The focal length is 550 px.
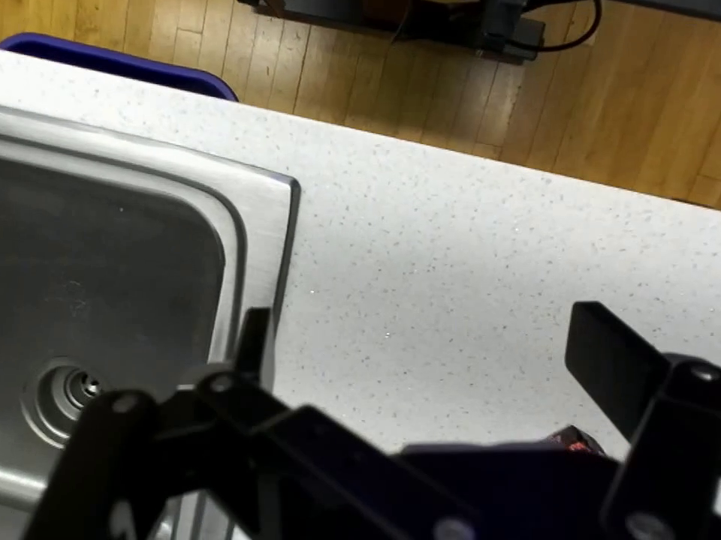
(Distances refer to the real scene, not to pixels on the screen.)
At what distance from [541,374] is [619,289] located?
0.08 meters

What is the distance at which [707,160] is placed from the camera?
4.002ft

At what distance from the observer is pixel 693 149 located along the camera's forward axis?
1215 millimetres

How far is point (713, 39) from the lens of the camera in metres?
1.16

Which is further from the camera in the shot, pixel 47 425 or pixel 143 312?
pixel 47 425

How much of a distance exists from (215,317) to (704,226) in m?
0.36

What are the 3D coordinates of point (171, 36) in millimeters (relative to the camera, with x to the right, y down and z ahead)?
(-425, -527, 1199)

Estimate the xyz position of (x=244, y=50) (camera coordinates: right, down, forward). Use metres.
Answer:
(-0.259, -0.490, 1.200)

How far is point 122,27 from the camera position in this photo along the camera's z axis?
1197 millimetres

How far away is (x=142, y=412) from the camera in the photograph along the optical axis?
0.331ft

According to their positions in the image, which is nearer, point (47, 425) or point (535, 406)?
point (535, 406)

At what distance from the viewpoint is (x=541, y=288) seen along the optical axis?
0.41 metres

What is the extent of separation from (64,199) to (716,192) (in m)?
1.27

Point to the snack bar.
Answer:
(577, 439)

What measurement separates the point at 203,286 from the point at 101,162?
0.605 feet

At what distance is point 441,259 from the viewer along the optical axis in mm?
407

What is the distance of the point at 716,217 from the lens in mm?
392

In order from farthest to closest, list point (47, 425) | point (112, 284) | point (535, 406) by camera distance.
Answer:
point (47, 425)
point (112, 284)
point (535, 406)
